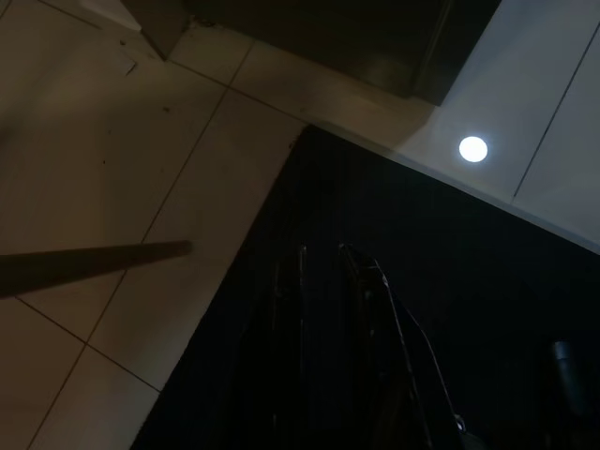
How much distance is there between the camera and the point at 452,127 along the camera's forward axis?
73.5cm

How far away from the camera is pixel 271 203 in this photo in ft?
2.537

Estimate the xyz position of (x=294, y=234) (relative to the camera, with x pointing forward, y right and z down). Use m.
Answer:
(0.753, -0.010, 0.018)

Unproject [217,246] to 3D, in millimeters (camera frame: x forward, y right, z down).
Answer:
(776, -169, 41)

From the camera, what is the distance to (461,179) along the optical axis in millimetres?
718

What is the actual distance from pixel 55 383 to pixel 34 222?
36.2cm

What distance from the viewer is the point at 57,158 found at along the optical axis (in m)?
0.865

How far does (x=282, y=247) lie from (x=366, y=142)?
0.892 feet

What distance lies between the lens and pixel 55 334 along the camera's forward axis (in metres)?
0.793

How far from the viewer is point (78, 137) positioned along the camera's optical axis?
0.864 m

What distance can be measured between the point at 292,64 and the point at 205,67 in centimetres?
20.1

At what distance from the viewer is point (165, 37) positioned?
82.4 cm

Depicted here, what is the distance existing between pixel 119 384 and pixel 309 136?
644mm

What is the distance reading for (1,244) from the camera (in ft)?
2.799

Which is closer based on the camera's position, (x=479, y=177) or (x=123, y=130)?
(x=479, y=177)

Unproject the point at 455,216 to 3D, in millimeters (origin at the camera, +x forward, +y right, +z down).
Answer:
(709, 296, -19)

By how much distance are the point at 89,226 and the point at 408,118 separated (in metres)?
0.726

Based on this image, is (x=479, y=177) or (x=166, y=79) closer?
(x=479, y=177)

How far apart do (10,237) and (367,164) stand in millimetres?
824

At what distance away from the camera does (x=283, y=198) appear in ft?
2.528
